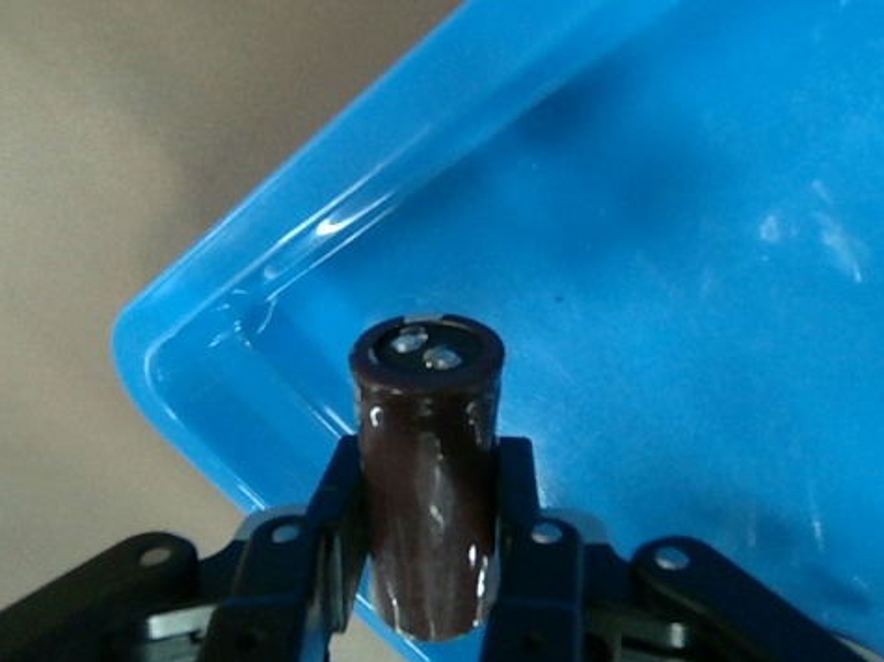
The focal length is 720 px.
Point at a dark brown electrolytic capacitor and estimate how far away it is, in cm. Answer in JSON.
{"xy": [425, 370], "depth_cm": 13.1}
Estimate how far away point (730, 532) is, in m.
0.196
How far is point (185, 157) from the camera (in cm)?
19.3
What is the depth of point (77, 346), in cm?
26.2
